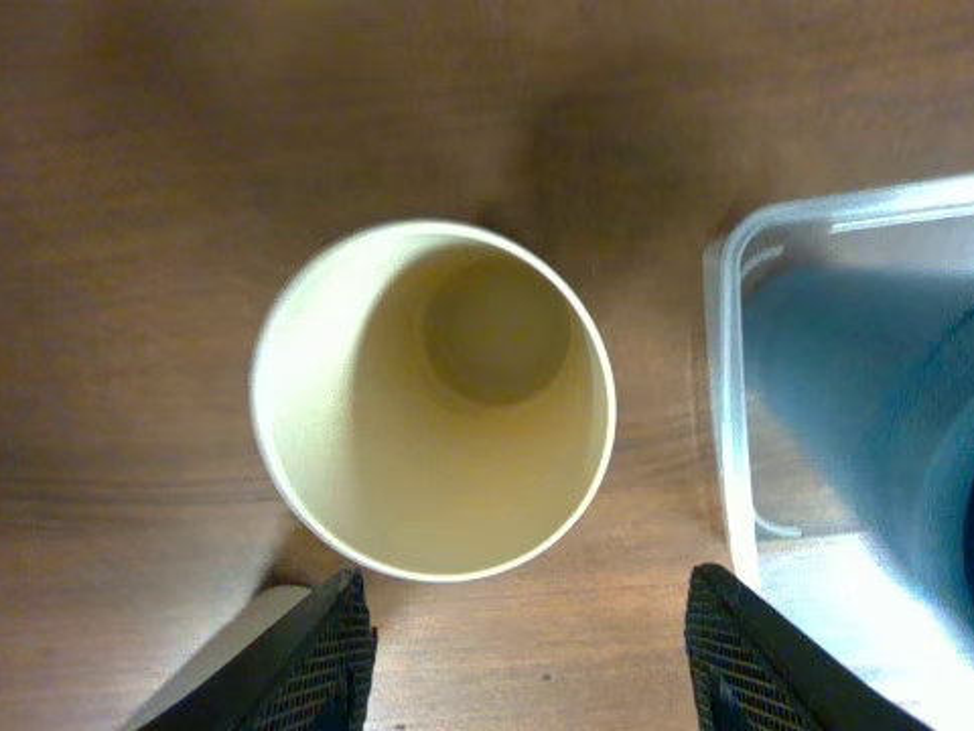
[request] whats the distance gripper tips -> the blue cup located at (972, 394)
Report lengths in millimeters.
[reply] 96 millimeters
